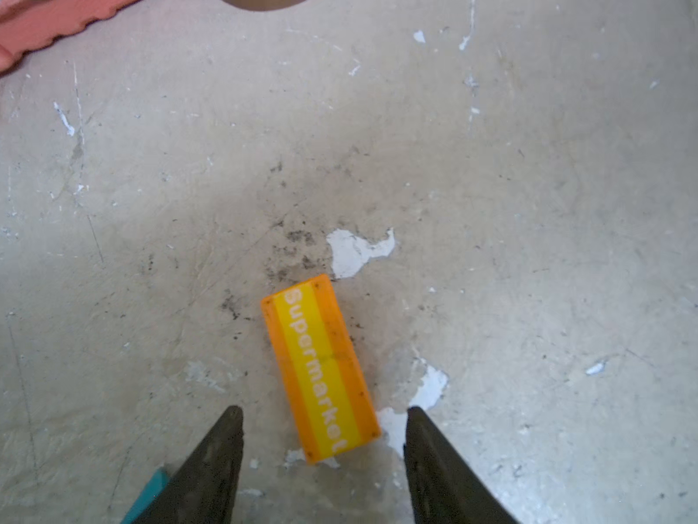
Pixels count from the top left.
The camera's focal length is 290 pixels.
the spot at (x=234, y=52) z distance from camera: 154 millimeters.
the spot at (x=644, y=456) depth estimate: 115 millimeters.
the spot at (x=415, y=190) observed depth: 136 millimeters.
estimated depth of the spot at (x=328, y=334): 110 millimeters.
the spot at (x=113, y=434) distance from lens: 116 millimeters.
